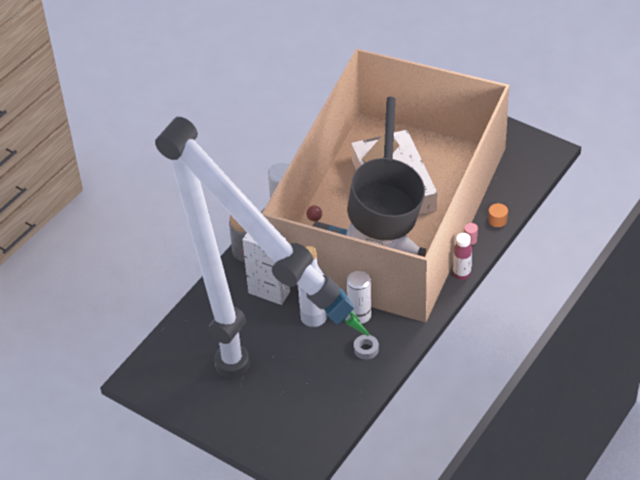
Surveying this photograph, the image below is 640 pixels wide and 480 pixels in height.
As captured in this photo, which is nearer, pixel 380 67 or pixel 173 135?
pixel 173 135

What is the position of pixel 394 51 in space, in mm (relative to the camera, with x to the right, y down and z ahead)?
(266, -672, 5682)

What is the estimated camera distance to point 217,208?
5.208m

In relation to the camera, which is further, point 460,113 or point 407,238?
point 460,113

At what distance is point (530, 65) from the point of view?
18.390 feet

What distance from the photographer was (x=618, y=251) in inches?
146.25

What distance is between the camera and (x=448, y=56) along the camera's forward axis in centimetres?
565.3

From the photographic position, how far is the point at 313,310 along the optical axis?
364.1 centimetres

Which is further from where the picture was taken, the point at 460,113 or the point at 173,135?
the point at 460,113

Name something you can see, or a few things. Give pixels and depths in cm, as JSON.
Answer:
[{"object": "bottle", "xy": [462, 257], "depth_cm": 370.1}, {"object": "cylinder", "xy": [498, 215], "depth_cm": 384.5}]

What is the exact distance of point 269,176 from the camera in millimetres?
3845

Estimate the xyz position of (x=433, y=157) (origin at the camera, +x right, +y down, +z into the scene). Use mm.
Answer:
(287, -209, 4028)

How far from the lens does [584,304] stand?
11.952ft

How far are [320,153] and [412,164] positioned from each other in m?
0.229

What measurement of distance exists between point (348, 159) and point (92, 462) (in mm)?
1232

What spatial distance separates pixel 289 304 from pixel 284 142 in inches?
68.32

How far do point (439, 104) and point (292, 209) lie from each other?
492 mm

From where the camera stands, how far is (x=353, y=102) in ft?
13.346
